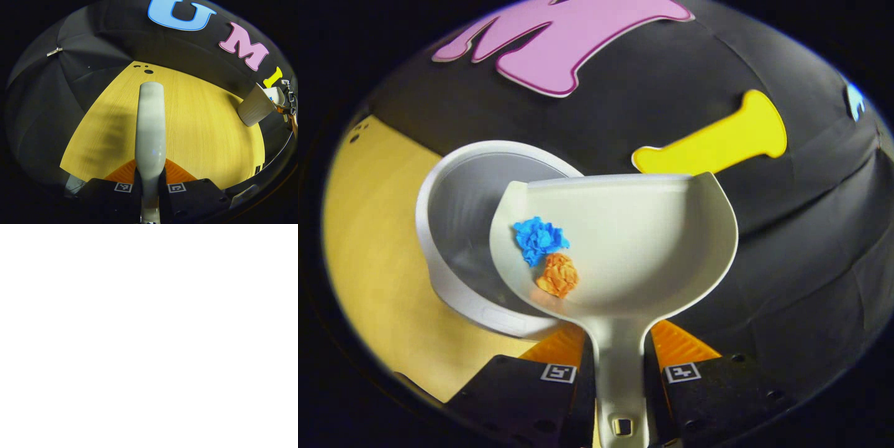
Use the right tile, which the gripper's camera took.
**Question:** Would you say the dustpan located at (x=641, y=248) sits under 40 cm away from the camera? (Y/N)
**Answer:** Y

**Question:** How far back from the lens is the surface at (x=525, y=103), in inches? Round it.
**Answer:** The surface at (x=525, y=103) sits about 11 in away.

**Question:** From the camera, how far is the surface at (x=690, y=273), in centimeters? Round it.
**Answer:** 15 cm or so.

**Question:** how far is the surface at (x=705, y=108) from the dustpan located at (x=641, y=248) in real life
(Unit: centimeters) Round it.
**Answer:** They're about 31 cm apart.

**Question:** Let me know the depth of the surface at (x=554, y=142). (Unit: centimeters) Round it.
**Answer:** 36 cm or so.

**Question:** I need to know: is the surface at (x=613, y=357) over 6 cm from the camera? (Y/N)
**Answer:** Y

